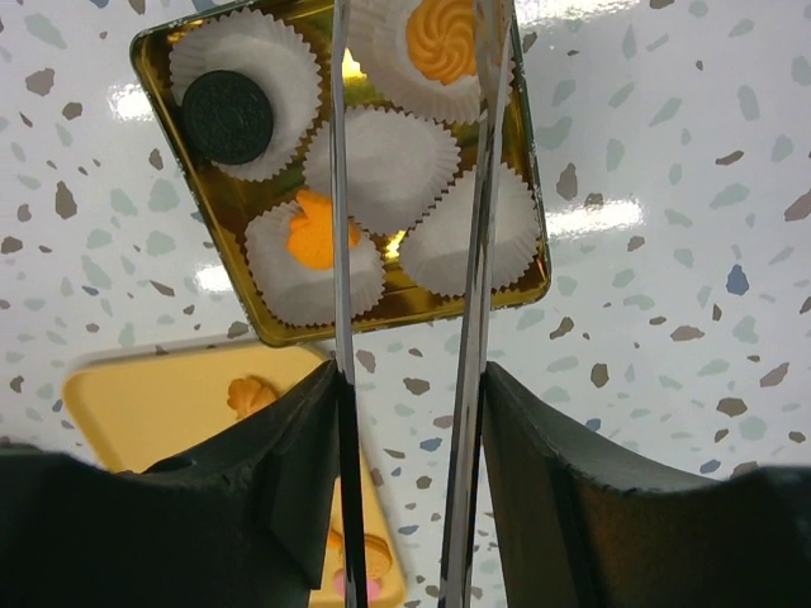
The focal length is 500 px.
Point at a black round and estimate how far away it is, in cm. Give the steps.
Position in the image: (229, 117)
Edges: (219, 69), (235, 164)
Apparent span = sqrt((235 - 219)^2 + (164 - 69)^2) = 96 px
True span ≈ 4.5 cm
Depth = focal length * true span / apparent span = 500 * 4.5 / 96 = 23.4 cm
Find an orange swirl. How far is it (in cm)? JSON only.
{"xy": [444, 32], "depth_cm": 23.1}
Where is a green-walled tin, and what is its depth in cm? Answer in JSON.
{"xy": [407, 308], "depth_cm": 28.8}
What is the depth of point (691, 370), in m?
0.337
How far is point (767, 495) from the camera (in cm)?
3.4
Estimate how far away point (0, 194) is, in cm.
31.6
